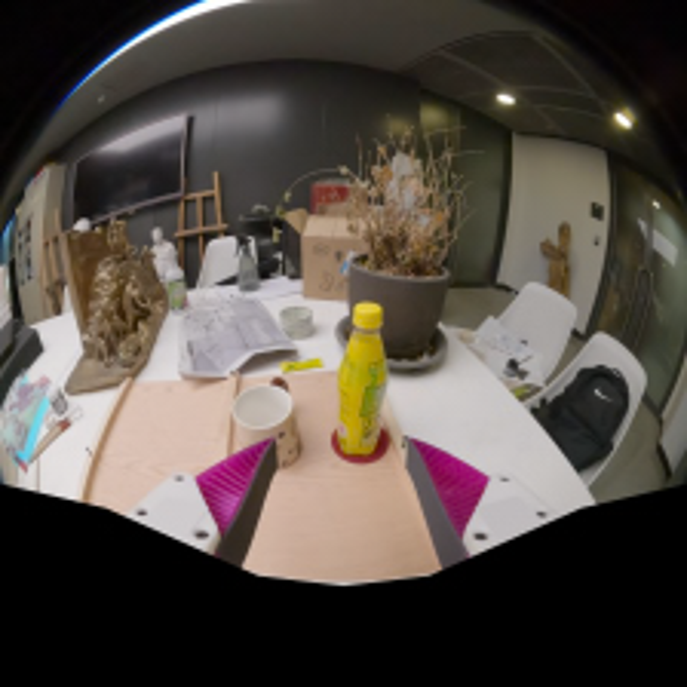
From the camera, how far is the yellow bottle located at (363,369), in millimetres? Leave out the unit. 301
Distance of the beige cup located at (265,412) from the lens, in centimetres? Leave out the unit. 38.4
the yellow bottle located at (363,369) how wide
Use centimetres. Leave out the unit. 5.4
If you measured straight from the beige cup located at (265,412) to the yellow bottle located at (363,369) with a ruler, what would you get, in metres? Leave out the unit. 0.180
